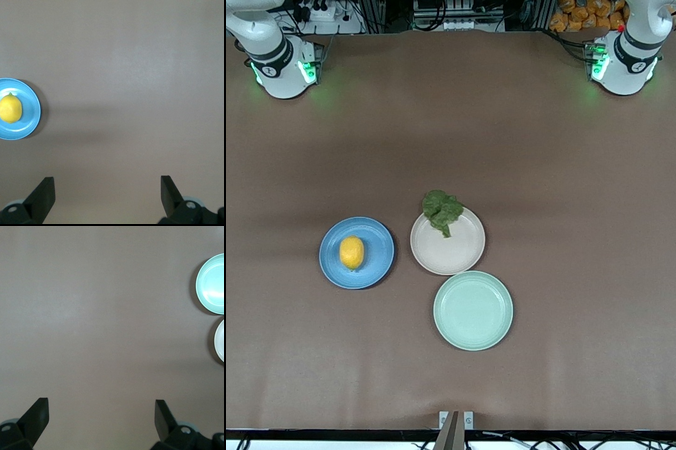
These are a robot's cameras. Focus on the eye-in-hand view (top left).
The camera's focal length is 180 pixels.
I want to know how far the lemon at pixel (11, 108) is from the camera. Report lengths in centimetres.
It's about 52.6 cm away.
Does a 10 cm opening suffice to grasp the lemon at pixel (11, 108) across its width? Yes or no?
yes
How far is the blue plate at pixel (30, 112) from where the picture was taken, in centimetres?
The camera is 58.3 cm from the blue plate at pixel (30, 112).
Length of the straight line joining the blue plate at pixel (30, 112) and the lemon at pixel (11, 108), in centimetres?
Roughly 6.6 cm in a straight line.
